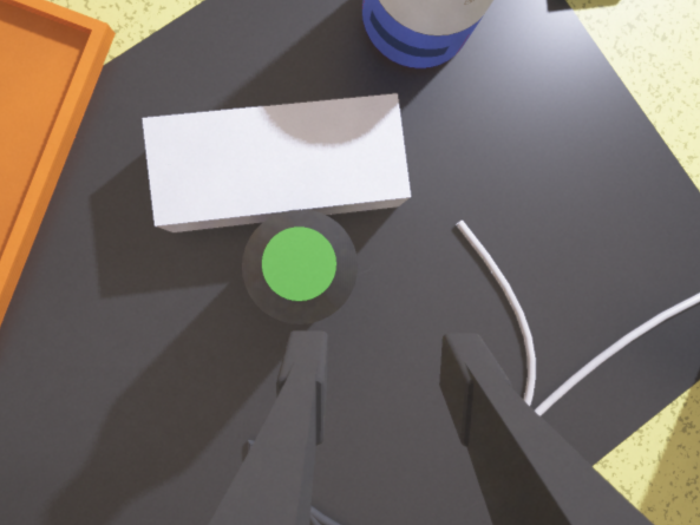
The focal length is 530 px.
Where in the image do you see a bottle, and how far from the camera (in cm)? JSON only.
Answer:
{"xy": [300, 267], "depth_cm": 21.4}

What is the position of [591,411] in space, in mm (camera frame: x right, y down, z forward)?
(161, 99, 352)

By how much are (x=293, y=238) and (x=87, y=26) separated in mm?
219

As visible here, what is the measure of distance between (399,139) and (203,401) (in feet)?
0.659

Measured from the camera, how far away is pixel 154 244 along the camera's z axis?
0.333 m

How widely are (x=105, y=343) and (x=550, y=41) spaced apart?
35.2 cm

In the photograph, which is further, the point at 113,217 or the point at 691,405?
the point at 691,405

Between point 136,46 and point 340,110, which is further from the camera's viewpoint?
point 136,46

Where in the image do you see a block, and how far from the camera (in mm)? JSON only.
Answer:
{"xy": [275, 162], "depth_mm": 300}

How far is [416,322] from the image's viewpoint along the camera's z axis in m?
0.345

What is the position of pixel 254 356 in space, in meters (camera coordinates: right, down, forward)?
(-0.061, 0.060, 0.335)

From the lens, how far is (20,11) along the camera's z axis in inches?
12.93

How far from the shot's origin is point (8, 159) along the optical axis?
325 millimetres

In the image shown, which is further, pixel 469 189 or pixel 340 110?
pixel 469 189

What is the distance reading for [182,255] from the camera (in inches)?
13.15

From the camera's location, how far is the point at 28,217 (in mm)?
314

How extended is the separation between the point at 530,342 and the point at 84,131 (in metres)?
0.315

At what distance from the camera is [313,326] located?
1.113ft

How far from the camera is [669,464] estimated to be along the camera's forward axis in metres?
0.356
